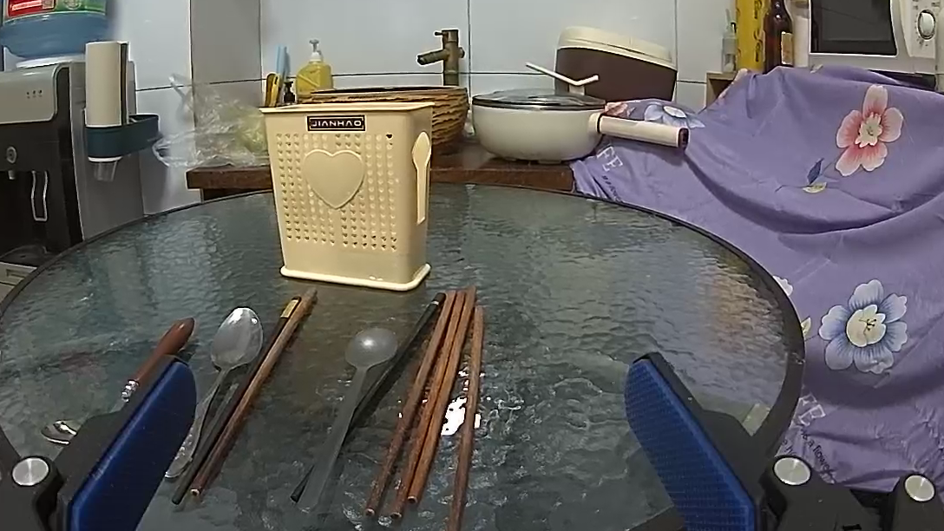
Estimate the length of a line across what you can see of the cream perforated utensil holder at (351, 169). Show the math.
Actual span ≈ 15.9 cm
Edges: (347, 103), (347, 283)
Span in pixels = 283 − 103 = 180 px
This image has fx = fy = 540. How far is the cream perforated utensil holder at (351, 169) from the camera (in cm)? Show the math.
Distance from the camera = focal length × actual span ÷ span in pixels = 540 × 15.9 ÷ 180 = 47.7 cm
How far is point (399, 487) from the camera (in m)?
0.224
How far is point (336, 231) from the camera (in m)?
0.463
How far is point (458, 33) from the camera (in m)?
1.326
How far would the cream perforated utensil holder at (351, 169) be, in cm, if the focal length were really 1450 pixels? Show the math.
Distance from the camera = focal length × actual span ÷ span in pixels = 1450 × 15.9 ÷ 180 = 128.1 cm
